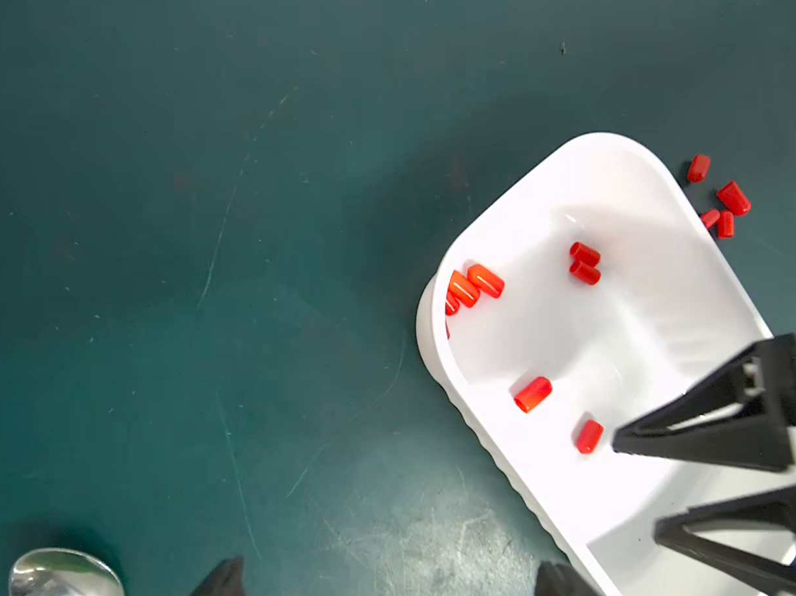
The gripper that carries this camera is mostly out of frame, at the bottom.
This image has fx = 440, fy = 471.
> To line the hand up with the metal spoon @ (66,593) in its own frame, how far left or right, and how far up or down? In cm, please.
The gripper should go 15.3 centimetres left and 9.9 centimetres down.
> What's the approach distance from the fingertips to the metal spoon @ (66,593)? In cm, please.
Approx. 6.9 centimetres.
